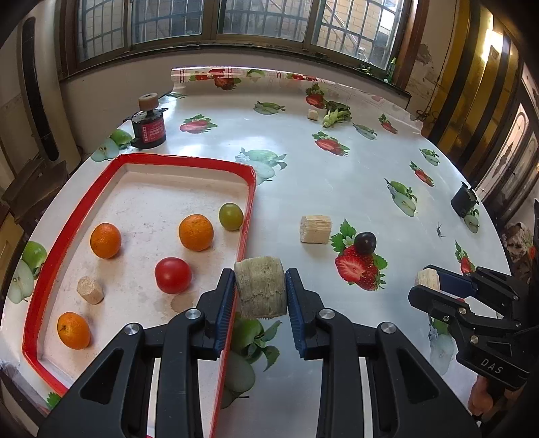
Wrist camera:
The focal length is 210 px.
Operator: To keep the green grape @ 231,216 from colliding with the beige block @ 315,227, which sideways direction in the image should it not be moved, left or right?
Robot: Right
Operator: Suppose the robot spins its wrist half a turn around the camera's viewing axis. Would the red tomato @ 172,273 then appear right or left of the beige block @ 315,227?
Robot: Right
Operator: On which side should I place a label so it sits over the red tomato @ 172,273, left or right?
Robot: Left
